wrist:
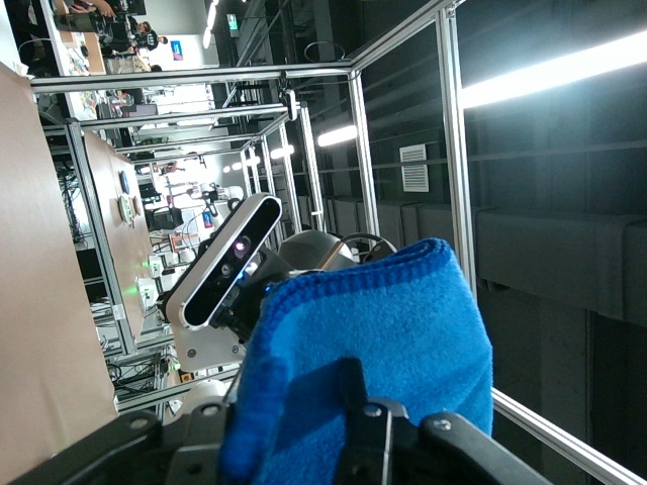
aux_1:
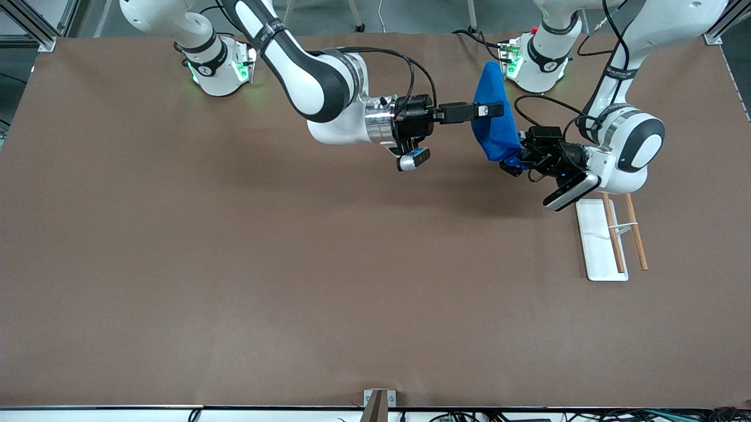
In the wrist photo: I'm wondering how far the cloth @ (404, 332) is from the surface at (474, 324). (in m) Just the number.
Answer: 0.032
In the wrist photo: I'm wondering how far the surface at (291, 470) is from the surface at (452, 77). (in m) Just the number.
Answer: 1.187
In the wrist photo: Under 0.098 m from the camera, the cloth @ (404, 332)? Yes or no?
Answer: No.
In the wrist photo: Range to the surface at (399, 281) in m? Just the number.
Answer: 0.143
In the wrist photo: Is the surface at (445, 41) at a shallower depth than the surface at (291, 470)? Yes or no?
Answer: No.
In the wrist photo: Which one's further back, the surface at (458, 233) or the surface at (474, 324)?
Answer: surface at (458, 233)
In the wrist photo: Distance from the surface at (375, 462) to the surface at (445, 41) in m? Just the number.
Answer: 1.228
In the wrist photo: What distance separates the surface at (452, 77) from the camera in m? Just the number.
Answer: 1.106
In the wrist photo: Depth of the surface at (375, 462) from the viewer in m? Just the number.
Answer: 0.087
